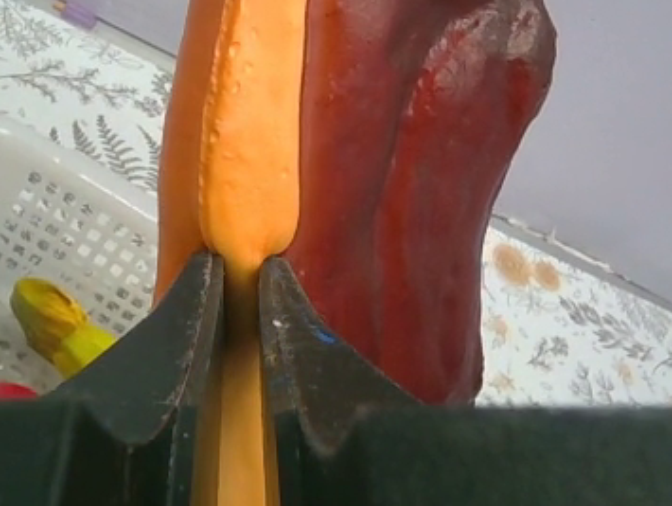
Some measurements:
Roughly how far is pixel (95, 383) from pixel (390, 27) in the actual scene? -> approximately 8.6 cm
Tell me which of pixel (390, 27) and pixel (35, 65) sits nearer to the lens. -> pixel (390, 27)
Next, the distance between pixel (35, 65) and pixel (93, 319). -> approximately 19.6 cm
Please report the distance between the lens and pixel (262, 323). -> approximately 11.0 cm
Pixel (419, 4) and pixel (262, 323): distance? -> approximately 6.9 cm
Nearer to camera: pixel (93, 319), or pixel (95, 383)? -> pixel (95, 383)
